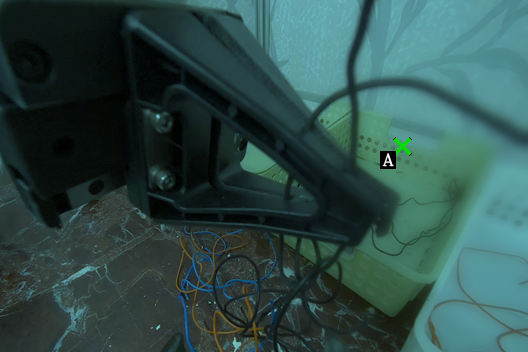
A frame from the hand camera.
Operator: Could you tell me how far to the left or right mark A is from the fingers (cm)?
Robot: 26.0 cm to the right
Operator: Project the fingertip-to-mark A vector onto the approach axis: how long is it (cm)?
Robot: About 36.6 cm
